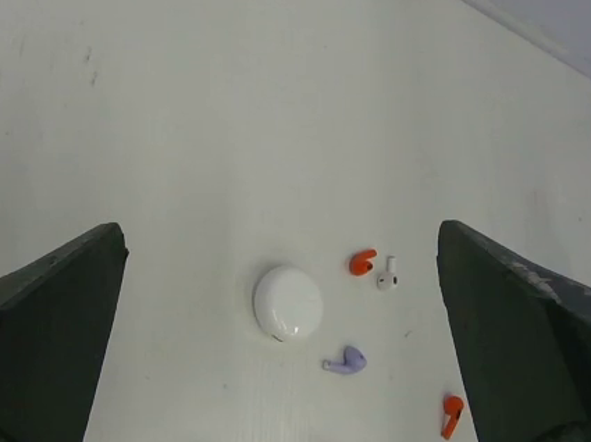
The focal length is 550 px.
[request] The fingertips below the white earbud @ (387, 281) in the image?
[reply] No.
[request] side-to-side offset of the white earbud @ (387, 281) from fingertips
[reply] 8.0 cm right.
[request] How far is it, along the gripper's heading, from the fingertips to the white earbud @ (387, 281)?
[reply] 11.4 cm.
